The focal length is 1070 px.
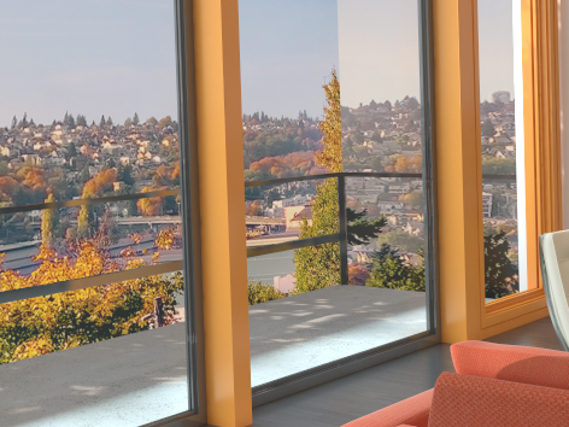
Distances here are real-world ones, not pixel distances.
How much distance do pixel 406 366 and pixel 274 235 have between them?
1.14m

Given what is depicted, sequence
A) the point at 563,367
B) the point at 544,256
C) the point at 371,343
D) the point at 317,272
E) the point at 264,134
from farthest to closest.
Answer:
the point at 371,343
the point at 317,272
the point at 264,134
the point at 544,256
the point at 563,367

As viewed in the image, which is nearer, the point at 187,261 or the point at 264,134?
the point at 187,261

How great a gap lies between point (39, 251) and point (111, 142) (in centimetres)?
55

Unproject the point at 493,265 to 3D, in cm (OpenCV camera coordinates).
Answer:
(127, 32, 656)

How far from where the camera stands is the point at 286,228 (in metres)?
5.16

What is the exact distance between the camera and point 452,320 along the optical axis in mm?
6170

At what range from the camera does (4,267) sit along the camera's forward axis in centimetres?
391

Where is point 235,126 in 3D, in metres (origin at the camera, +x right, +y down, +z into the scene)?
(-0.21, -0.37, 4.56)

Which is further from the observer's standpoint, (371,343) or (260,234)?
(371,343)

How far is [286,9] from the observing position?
510 centimetres

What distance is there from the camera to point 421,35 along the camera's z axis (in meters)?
6.02

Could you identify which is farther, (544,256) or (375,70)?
(375,70)

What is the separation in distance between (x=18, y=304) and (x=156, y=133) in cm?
95

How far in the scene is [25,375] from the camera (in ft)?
13.1

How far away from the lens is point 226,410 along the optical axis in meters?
4.65

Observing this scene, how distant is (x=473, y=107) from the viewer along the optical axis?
6115 millimetres

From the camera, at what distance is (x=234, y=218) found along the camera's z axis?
457cm

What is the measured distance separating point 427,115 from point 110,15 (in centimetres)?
239

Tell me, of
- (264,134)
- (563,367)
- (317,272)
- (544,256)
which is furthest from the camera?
(317,272)

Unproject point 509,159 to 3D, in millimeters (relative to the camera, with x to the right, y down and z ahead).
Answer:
(1395, -336, 6675)

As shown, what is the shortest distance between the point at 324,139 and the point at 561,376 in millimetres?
3328

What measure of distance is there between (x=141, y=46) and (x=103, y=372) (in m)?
1.33
